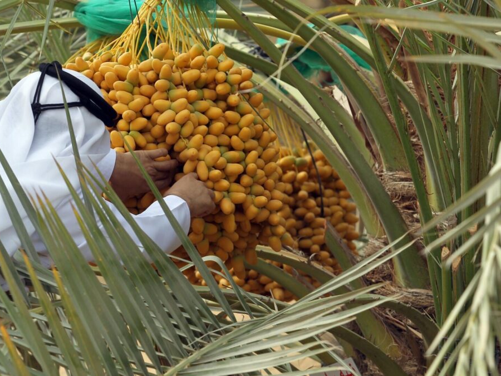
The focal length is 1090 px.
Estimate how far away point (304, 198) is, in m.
2.81
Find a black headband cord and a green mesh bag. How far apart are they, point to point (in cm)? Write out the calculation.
Black headband cord: pixel (78, 89), depth ≈ 203.2 cm
Green mesh bag: pixel (318, 63), depth ≈ 300.5 cm
Difference in the image plane ≈ 60.6 cm
Depth difference = 300.5 − 203.2 = 97.3 cm
Straight-line distance = √(difference in the image plane² + depth difference²) = √(60.6² + 97.3²) = 114.6 cm
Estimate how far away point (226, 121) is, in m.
2.09
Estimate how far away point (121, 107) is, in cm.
205.7
